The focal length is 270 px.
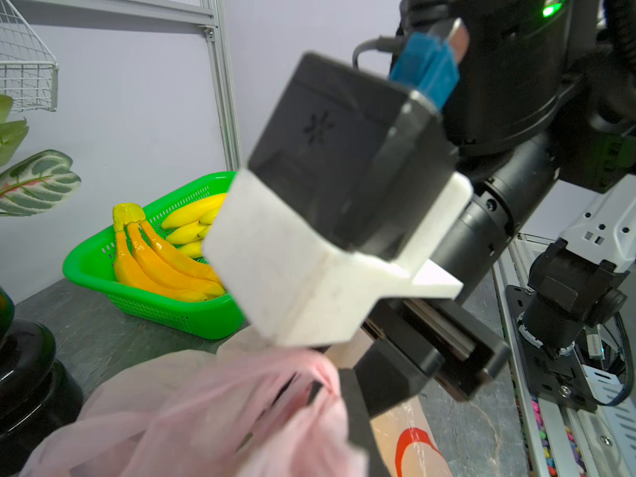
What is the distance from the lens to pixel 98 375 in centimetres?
34.1

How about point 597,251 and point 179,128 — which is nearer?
point 597,251

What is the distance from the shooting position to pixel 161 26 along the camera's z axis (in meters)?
0.571

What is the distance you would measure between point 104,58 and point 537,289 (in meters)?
0.773

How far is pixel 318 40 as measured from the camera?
61.0 cm

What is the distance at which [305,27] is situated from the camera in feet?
1.999

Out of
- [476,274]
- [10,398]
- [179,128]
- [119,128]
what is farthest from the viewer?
[179,128]

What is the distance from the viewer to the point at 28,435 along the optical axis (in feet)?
0.849

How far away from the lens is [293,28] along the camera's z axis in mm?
621

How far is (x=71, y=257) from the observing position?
1.208 ft

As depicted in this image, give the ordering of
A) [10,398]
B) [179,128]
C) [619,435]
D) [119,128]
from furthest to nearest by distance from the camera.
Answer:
1. [179,128]
2. [119,128]
3. [619,435]
4. [10,398]

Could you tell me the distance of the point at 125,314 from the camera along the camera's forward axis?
1.375 feet

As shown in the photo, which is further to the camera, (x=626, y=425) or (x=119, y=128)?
(x=119, y=128)

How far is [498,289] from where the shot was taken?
0.480 metres

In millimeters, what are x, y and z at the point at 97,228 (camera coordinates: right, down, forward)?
(-438, -19, 551)

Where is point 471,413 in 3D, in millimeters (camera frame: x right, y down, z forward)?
(181, 193, 311)

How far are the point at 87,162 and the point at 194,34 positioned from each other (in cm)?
37.5

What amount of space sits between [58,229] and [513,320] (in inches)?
31.04

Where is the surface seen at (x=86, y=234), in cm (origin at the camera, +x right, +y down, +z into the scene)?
(-44.8, -0.8, 53.7)

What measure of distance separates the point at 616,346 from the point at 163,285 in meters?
0.688

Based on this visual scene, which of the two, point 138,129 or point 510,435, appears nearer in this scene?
point 510,435

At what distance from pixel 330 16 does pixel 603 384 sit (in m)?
0.763

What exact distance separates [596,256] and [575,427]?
0.188 metres
